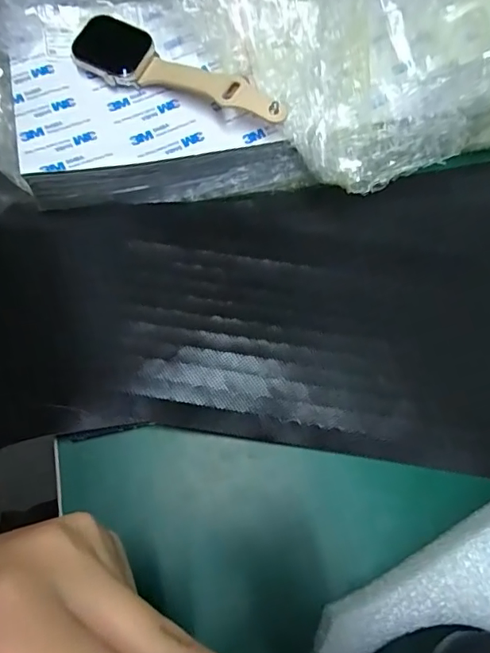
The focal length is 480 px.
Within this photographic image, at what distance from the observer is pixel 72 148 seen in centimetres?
26.7

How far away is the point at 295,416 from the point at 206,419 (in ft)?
0.15

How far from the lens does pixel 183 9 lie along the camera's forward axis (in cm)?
28.0

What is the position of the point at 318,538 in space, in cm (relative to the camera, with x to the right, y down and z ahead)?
(3.5, 10.3, 22.8)

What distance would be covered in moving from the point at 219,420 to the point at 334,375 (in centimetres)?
6.3

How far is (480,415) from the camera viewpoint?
0.797 ft

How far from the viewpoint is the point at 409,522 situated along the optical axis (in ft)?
0.75

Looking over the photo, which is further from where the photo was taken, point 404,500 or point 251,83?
point 251,83

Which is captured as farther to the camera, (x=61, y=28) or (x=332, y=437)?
(x=61, y=28)

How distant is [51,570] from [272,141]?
0.23 meters

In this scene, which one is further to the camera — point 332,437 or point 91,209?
point 91,209

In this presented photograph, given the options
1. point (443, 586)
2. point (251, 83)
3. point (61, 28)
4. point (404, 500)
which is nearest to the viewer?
point (443, 586)

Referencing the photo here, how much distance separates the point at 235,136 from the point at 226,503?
19.7 centimetres

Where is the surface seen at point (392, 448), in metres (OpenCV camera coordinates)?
(0.075, 0.062, 0.240)

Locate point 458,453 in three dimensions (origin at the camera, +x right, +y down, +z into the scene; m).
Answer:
(0.108, 0.065, 0.239)

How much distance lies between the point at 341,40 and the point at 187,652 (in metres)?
0.29

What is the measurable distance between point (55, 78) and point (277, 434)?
0.783ft

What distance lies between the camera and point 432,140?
260mm

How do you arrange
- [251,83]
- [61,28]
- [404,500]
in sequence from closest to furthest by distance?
[404,500] < [251,83] < [61,28]

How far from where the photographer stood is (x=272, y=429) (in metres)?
0.24

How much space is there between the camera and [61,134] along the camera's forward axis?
0.888ft

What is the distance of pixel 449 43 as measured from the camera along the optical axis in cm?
28.8

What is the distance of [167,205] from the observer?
11.62 inches
